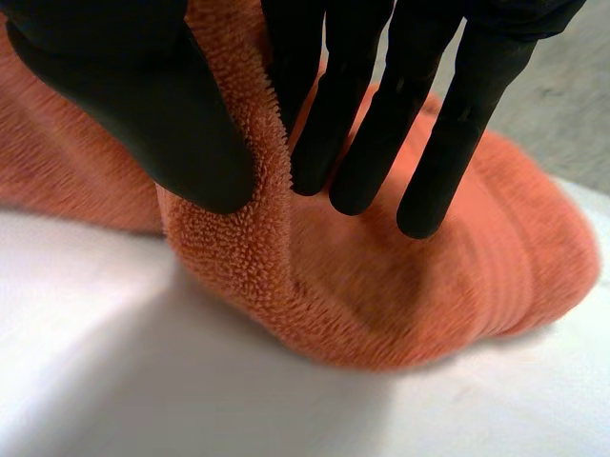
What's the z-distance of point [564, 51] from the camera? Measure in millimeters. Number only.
522
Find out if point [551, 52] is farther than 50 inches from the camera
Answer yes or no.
No.
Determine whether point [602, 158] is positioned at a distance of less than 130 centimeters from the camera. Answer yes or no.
Yes.
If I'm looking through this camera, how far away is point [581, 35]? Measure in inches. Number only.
20.1
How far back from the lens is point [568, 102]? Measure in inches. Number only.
21.5
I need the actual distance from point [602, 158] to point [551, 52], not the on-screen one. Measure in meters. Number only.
0.180
